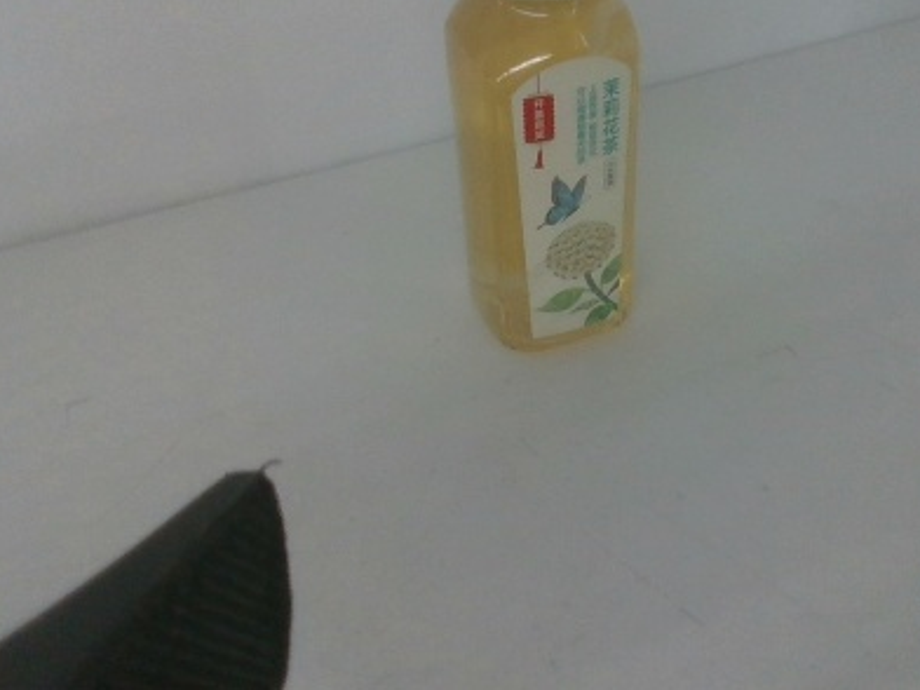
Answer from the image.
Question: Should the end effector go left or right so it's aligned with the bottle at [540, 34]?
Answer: Left.

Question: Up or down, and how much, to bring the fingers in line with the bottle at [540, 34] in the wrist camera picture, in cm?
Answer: Up by 1.9 centimetres.

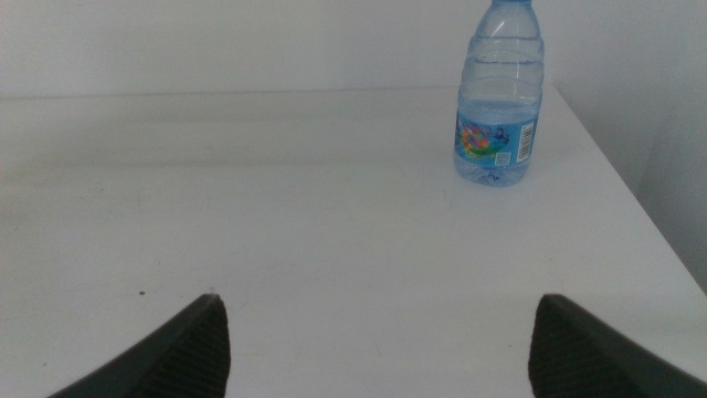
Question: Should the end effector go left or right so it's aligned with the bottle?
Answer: Right.

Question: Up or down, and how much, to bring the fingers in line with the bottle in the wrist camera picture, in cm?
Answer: Up by 0.7 centimetres.

